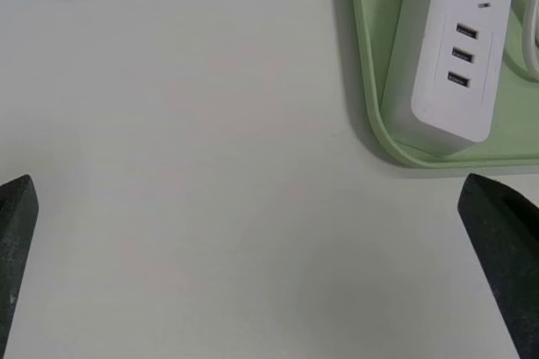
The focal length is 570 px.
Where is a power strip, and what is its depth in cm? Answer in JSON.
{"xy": [445, 63], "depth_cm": 29.2}
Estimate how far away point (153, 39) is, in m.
0.29
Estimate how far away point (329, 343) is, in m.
0.29
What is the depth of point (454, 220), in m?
0.32
